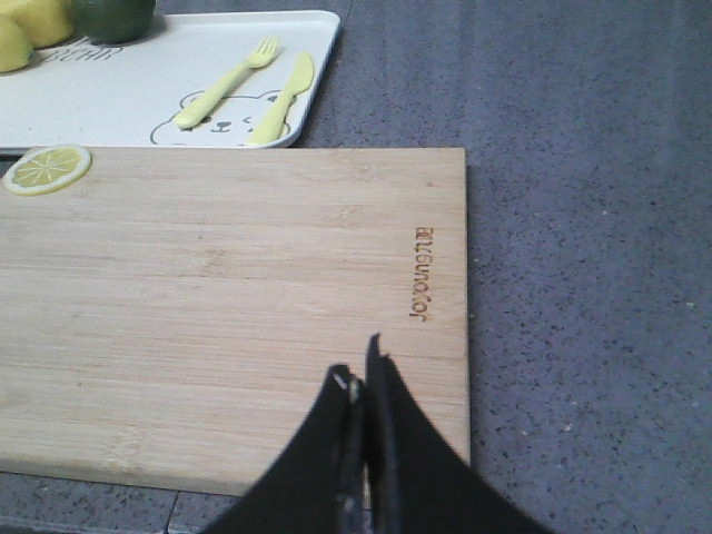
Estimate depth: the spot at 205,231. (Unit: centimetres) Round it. 33 cm
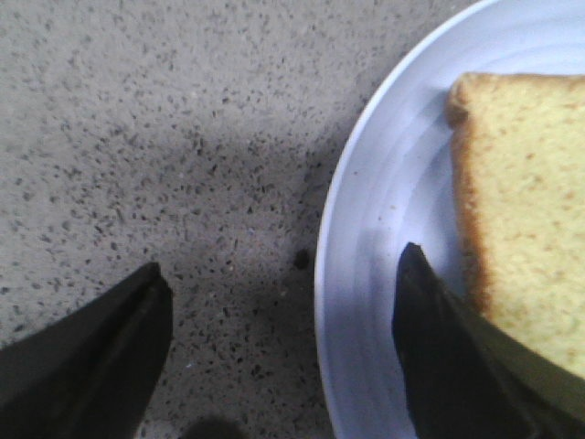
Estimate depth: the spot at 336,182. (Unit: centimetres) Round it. 13 cm
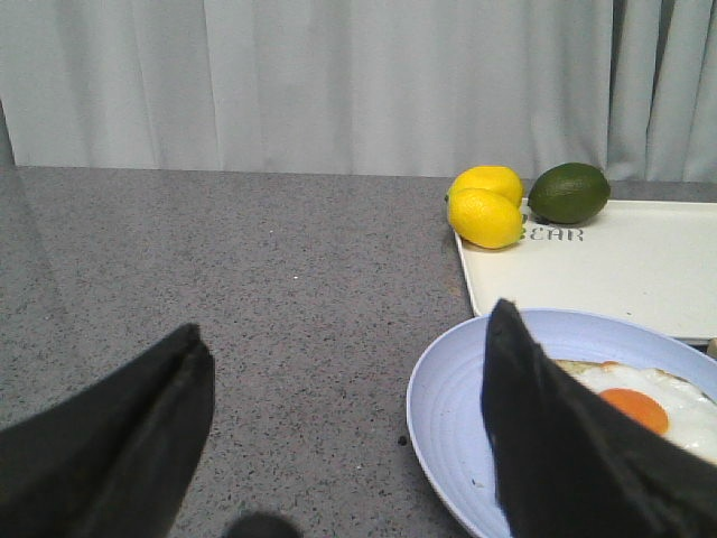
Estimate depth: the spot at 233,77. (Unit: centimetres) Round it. 71 cm
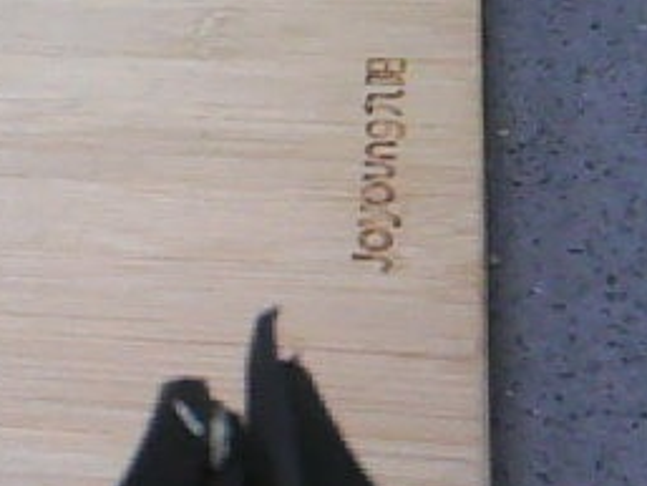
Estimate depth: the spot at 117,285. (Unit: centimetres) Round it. 27 cm
